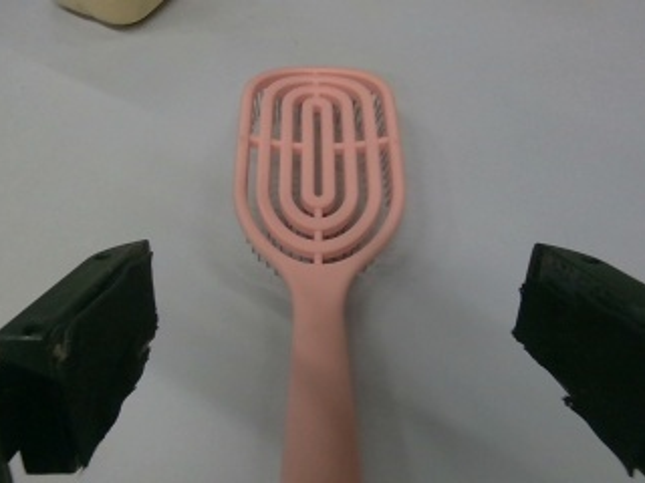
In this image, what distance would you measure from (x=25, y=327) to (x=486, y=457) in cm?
17.0

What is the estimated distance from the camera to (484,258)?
21.0 cm

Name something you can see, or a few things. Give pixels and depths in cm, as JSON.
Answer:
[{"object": "brush", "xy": [321, 172], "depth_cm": 19.7}]

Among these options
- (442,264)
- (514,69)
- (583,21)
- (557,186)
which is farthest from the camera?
(583,21)

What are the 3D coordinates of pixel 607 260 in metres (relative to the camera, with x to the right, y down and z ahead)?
(0.132, 0.009, 0.212)

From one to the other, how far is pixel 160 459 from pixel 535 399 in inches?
5.95

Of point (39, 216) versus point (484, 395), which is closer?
point (484, 395)

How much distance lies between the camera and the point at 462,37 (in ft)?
0.914

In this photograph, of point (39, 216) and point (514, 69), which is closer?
point (39, 216)

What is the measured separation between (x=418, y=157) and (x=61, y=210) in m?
0.187

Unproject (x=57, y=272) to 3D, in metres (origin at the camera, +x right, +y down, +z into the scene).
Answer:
(-0.126, 0.015, 0.199)

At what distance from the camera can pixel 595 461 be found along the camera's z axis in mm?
173

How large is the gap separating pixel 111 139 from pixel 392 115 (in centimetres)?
15.2

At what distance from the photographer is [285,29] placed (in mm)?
279

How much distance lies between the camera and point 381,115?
0.207 metres

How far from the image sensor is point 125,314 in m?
0.078

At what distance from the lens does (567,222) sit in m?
0.221

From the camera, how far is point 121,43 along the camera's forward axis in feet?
0.884
